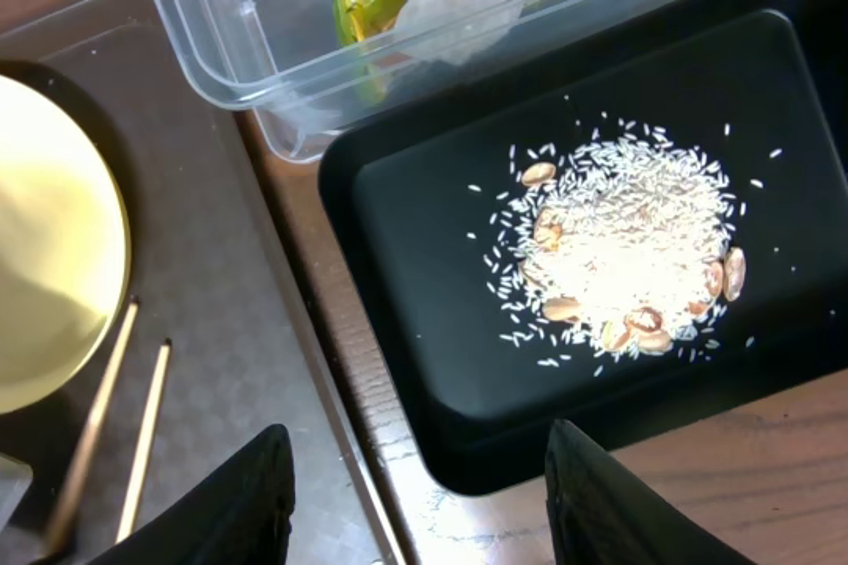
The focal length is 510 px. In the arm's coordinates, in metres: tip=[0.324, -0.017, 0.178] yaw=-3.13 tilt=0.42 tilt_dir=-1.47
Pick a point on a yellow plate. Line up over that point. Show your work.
Yellow plate: pixel (18, 209)
Going straight down, the gripper lands at: (424, 339)
Offset right in the picture: about -0.229 m
Offset up in the picture: about 0.070 m
Picture right, in the arm's axes = (cos(yaw), sin(yaw)) = (cos(-3.13), sin(-3.13)) = (-1.000, -0.012)
Picture up, in the arm's axes = (-sin(yaw), cos(yaw)) = (0.012, -1.000)
Move = offset right * picture right + offset up * picture up = -0.229 * (-1.000, -0.012) + 0.070 * (0.012, -1.000) = (0.230, -0.067) m
New position = tip + move = (0.324, -0.017) + (0.230, -0.067) = (0.554, -0.084) m
Length of the move = sqrt(0.230^2 + (-0.067)^2) = 0.240 m
Lined up before moving (within 0.02 m)? 0.240 >= 0.02, so no
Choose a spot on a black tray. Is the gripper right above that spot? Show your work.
Black tray: pixel (789, 69)
Going straight down, the gripper lands at: (424, 339)
Offset right in the picture: about 0.192 m
Offset up in the picture: about 0.146 m
Picture right, in the arm's axes = (cos(yaw), sin(yaw)) = (cos(-3.13), sin(-3.13)) = (-1.000, -0.012)
Picture up, in the arm's axes = (-sin(yaw), cos(yaw)) = (0.012, -1.000)
Move = offset right * picture right + offset up * picture up = 0.192 * (-1.000, -0.012) + 0.146 * (0.012, -1.000) = (-0.190, -0.148) m
New position = tip + move = (0.324, -0.017) + (-0.190, -0.148) = (0.134, -0.165) m
Length of the move = sqrt((-0.190)^2 + (-0.148)^2) = 0.241 m
Lined up (within 0.02 m)? 0.241 >= 0.02, so no
